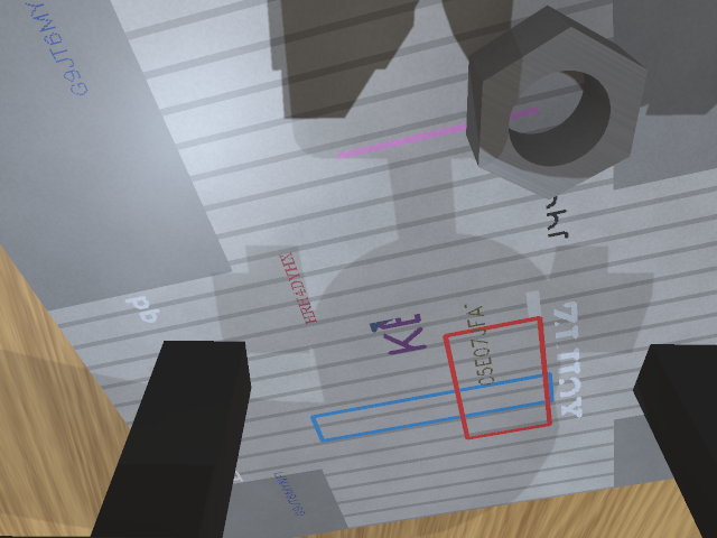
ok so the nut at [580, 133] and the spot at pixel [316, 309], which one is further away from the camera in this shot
The spot at pixel [316, 309]

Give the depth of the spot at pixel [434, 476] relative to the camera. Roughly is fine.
About 22cm

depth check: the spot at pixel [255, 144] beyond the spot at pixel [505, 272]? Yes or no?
No

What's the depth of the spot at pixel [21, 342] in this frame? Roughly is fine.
About 18cm

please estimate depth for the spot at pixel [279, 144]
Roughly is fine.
About 15cm

